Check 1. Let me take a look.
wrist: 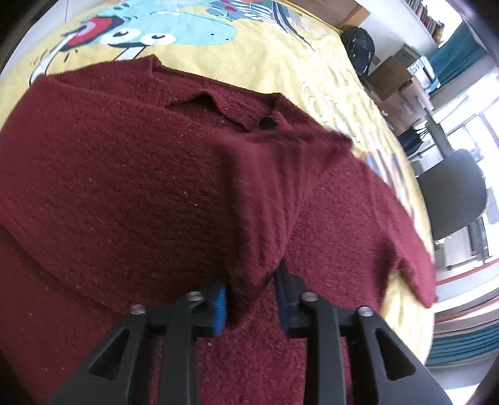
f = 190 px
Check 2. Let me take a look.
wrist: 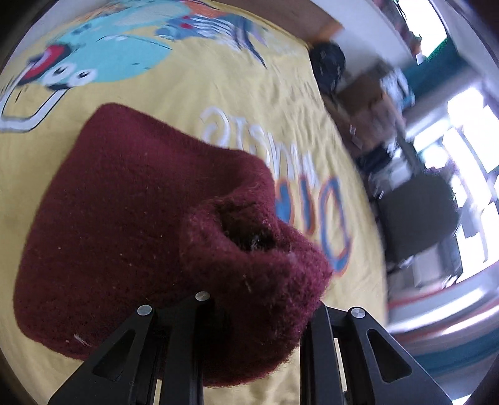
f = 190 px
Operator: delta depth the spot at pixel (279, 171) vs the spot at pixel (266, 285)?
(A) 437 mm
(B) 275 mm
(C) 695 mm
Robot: B
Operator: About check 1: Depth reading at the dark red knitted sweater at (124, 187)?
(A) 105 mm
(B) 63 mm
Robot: A
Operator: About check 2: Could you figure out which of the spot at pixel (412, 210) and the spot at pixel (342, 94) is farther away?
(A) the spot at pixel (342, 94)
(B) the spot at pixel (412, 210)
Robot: A
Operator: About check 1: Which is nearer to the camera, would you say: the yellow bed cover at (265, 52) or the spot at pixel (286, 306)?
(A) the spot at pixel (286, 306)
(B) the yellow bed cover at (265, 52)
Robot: A
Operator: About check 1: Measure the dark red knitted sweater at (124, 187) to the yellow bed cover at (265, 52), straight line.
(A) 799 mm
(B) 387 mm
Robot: B
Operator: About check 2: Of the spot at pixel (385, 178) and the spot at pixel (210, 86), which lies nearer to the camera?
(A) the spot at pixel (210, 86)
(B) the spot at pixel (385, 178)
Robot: A
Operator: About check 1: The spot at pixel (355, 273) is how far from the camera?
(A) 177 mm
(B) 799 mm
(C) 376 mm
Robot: A
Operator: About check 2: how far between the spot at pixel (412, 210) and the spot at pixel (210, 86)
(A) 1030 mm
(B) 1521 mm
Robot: A
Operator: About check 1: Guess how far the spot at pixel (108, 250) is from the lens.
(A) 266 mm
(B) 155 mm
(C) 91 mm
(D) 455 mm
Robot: C
